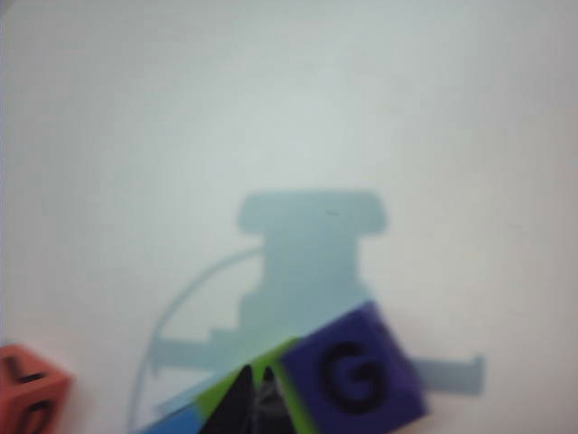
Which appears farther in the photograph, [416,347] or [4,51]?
[4,51]

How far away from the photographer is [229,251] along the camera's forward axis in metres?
0.256

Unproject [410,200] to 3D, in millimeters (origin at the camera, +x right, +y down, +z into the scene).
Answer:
(67, -9, 228)

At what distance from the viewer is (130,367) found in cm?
27.0

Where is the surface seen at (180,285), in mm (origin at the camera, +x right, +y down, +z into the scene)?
(-69, 43, 264)

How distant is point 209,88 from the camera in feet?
0.873

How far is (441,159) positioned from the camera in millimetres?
224

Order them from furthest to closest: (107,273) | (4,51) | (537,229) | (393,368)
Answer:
(4,51), (107,273), (537,229), (393,368)

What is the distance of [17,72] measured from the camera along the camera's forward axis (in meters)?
0.311

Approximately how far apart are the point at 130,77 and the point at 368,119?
164mm

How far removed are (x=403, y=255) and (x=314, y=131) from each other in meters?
0.088

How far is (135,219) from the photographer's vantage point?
276 millimetres

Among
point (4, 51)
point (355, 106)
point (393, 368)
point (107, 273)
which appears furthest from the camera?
point (4, 51)

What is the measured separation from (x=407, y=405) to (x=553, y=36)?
7.76 inches

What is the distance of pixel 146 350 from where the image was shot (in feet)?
0.879

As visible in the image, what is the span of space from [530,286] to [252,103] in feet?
0.612

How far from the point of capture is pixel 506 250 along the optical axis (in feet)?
0.700

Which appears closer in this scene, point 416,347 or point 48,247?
point 416,347

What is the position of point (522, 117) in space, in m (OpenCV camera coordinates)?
(0.122, -0.052, 0.214)

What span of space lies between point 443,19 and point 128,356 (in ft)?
0.913

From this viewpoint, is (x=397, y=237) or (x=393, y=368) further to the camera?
(x=397, y=237)

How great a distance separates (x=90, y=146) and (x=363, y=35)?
195 millimetres

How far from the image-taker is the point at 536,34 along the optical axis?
21.4cm
